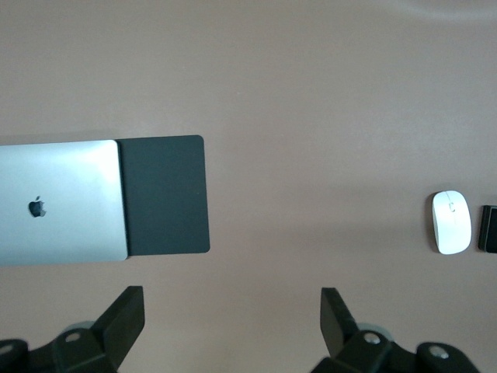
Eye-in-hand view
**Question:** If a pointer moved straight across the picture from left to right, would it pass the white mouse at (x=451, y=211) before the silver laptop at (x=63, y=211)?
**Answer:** no

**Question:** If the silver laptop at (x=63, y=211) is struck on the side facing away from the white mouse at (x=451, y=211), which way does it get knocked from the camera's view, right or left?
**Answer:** right

